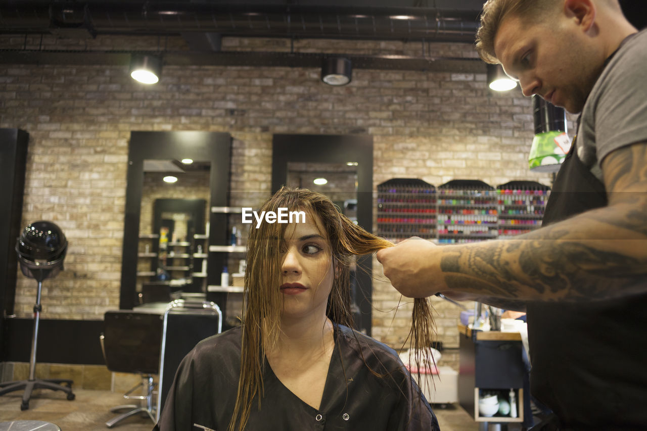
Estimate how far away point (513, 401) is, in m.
3.137
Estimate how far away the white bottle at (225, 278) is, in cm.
435.9
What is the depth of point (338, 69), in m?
4.074
